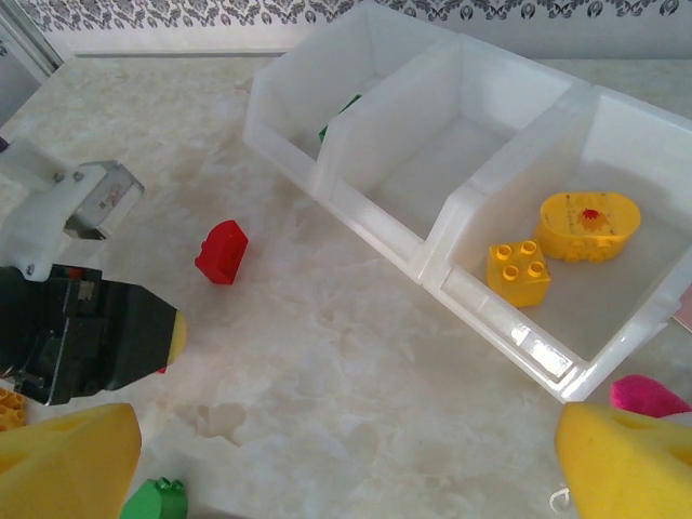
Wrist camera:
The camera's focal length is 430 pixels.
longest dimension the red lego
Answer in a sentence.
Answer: I make the red lego about 5.5 centimetres.
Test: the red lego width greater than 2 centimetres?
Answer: yes
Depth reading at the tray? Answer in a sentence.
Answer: I'd estimate 28.7 centimetres.
